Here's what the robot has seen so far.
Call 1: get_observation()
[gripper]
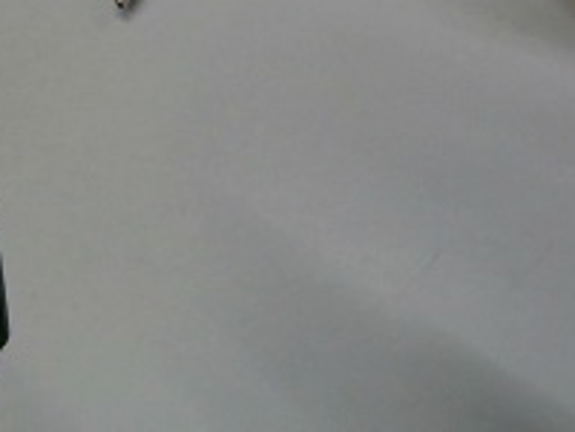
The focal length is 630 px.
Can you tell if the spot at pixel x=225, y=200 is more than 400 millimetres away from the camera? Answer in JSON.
{"result": false}
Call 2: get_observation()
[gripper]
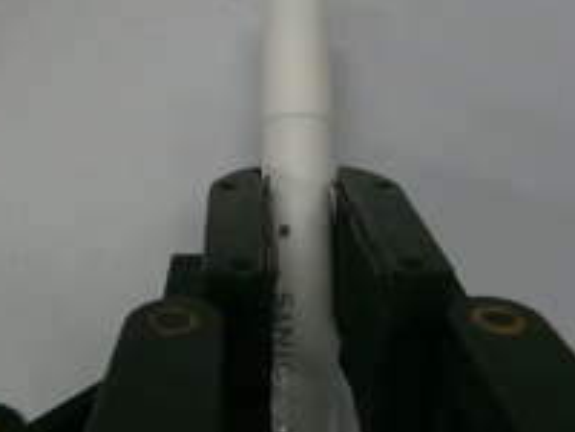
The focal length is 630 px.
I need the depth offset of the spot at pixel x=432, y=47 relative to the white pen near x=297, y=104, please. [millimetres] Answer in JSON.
{"result_mm": 33}
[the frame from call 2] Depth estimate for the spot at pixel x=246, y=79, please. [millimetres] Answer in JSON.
{"result_mm": 128}
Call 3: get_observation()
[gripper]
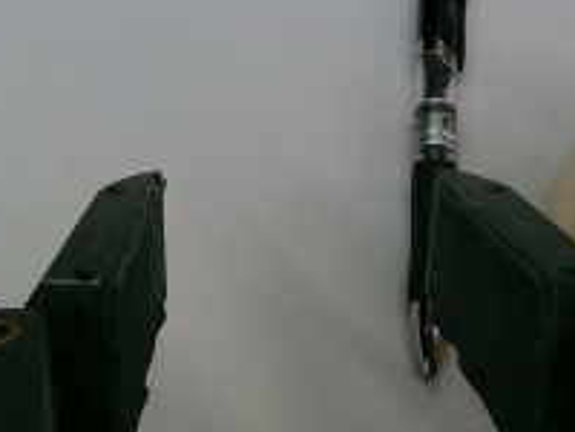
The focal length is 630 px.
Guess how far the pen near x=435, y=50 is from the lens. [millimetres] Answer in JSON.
{"result_mm": 183}
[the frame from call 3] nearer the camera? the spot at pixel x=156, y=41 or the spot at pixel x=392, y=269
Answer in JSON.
{"result": "spot at pixel x=392, y=269"}
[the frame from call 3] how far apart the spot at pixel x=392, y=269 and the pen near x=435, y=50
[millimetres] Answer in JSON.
{"result_mm": 67}
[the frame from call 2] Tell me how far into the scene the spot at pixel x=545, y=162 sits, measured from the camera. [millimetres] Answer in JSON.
{"result_mm": 123}
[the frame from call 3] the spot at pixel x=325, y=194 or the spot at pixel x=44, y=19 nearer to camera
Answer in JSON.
{"result": "spot at pixel x=325, y=194"}
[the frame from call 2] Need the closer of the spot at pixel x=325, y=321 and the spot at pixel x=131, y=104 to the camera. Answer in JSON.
{"result": "spot at pixel x=325, y=321"}
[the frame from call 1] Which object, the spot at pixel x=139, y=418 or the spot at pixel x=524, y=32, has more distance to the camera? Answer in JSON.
{"result": "spot at pixel x=524, y=32"}
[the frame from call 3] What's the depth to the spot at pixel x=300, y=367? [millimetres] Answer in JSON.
{"result_mm": 152}
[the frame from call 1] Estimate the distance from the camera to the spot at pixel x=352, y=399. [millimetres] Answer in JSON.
{"result_mm": 139}
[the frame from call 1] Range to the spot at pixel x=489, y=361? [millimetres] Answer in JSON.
{"result_mm": 139}
